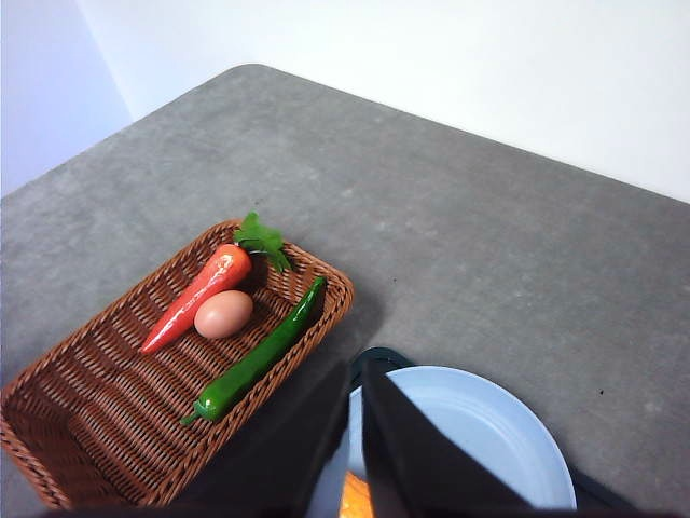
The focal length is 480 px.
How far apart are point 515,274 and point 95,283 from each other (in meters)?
0.50

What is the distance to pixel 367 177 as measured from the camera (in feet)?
2.25

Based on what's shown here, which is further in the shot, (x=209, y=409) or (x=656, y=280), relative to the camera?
(x=656, y=280)

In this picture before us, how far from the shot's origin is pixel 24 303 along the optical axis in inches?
22.90

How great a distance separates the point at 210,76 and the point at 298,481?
1165 mm

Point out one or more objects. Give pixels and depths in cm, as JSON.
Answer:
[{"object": "long green pepper", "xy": [259, 358], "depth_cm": 44.9}, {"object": "corn", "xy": [354, 496], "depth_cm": 35.4}]

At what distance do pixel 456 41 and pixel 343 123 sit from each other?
0.21m

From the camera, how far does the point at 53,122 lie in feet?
3.80

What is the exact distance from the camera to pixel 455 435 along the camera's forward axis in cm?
41.5

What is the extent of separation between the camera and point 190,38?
41.47 inches

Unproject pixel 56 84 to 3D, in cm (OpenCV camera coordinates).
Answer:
(-69.3, -40.4, 113.9)

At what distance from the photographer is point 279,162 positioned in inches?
28.74

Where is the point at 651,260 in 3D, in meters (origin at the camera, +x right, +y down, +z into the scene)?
(0.326, 0.003, 0.534)

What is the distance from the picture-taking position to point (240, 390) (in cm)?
42.7

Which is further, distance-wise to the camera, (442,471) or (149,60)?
(149,60)

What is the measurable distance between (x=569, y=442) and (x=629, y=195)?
342 millimetres

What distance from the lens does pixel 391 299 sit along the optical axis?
20.98 inches

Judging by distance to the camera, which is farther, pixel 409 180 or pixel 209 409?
pixel 409 180
